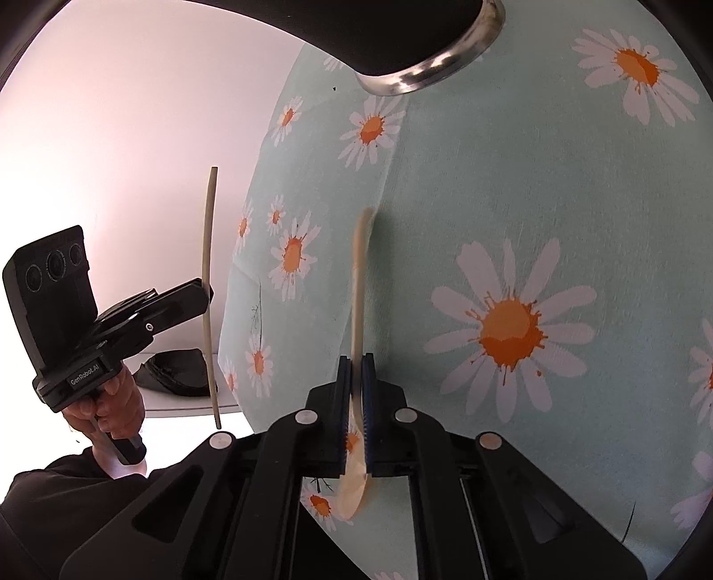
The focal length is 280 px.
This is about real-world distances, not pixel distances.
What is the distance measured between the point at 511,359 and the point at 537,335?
0.012 meters

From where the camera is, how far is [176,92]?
2.637 ft

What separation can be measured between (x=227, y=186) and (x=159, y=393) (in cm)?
101.0

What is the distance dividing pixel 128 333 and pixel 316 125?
0.201 m

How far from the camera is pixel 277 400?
0.202 meters

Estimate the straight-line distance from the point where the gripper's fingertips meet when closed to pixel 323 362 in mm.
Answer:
37

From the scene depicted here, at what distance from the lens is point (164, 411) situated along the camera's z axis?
785mm

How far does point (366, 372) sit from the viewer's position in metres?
0.109

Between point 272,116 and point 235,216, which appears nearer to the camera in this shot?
point 272,116

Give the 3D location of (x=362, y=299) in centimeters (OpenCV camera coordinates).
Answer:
(0.4, 0.2, 12.8)

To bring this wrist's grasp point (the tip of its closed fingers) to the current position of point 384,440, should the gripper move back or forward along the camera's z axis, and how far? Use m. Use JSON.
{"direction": "back", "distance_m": 0.056}

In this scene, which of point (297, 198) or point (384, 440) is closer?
point (384, 440)

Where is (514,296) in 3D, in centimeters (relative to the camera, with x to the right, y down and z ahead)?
(5.5, 0.0, 8.3)

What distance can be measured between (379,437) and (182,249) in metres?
1.392

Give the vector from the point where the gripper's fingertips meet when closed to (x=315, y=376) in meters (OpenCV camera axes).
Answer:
(-0.025, 0.015, 0.037)

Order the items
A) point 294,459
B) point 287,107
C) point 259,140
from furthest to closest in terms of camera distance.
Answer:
point 259,140 → point 287,107 → point 294,459

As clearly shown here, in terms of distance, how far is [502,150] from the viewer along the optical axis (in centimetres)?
8.5

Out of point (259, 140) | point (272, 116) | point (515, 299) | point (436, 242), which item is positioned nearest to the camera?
point (515, 299)

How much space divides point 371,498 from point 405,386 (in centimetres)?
7.4

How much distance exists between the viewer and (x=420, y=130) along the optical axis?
115 millimetres

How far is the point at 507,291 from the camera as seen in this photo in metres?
0.085

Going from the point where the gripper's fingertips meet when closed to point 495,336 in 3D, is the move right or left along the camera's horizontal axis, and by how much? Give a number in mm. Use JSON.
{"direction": "right", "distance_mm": 49}

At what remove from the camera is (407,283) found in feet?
0.391

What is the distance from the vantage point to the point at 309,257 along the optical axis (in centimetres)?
17.8

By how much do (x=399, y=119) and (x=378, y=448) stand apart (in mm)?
152

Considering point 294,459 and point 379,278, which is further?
point 379,278

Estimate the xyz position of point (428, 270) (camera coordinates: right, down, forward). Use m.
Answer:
(0.031, -0.010, 0.111)
